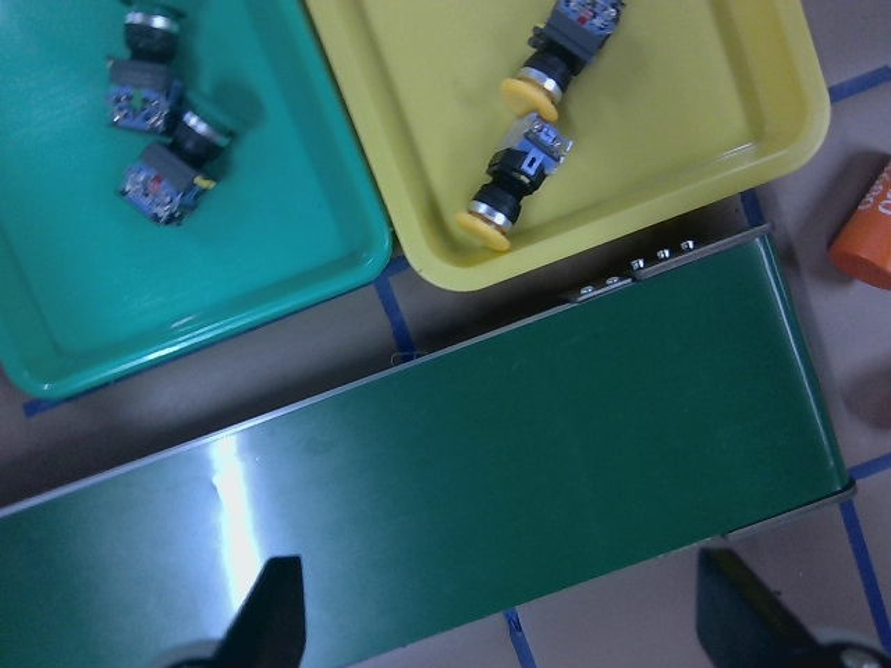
- The orange plastic cylinder is the target. How far do I shift sideways and vertically to align? Use centimeters. Use a full sentence.
- To face the orange plastic cylinder head-on, the hand should translate 22.9 cm right and 8.2 cm up.
- Report the distance the orange plastic cylinder lies ahead of the fingertips along the gripper's heading. Use centimeters. Use a full sentence.
- Only counting the approach direction, the orange plastic cylinder is forward of the fingertip plane by 23.0 cm.
